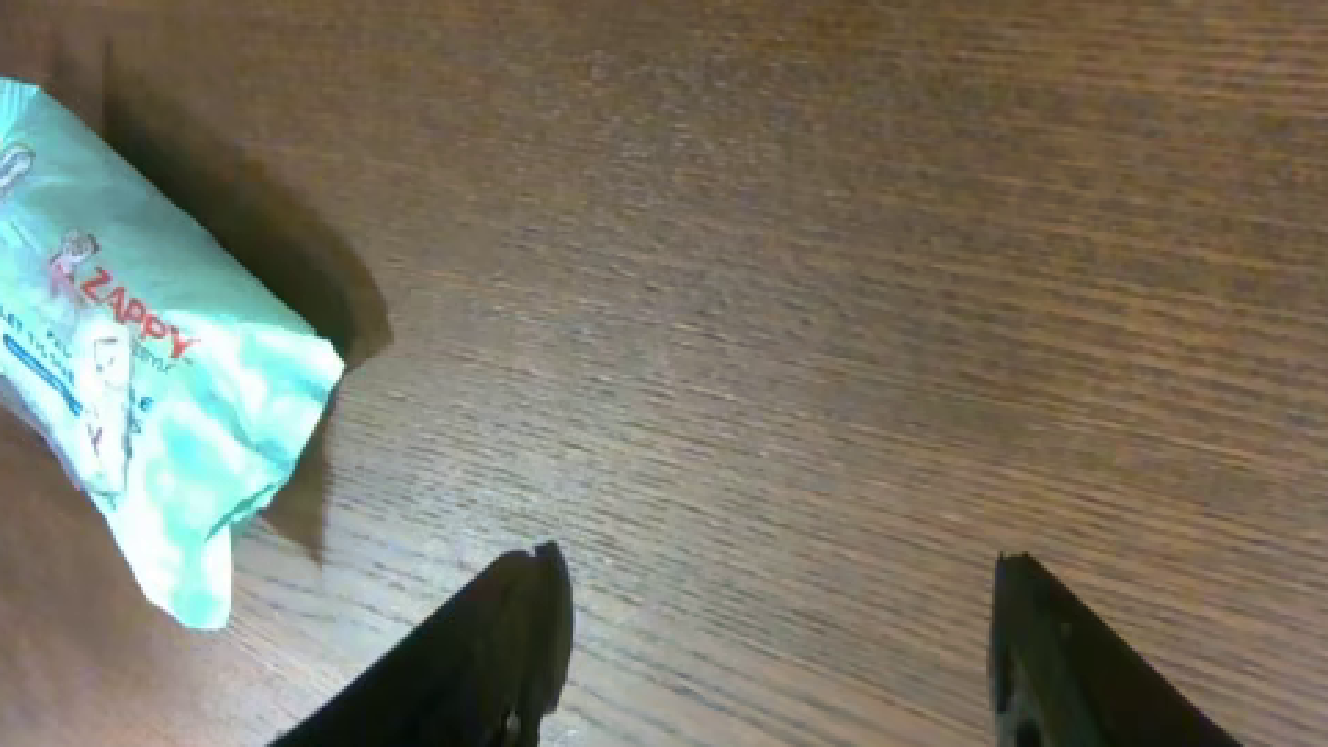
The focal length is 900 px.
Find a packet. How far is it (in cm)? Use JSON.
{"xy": [117, 326], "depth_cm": 19.0}
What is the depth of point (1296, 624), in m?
0.116
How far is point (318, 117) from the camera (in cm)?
19.9
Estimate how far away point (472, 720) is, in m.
0.075
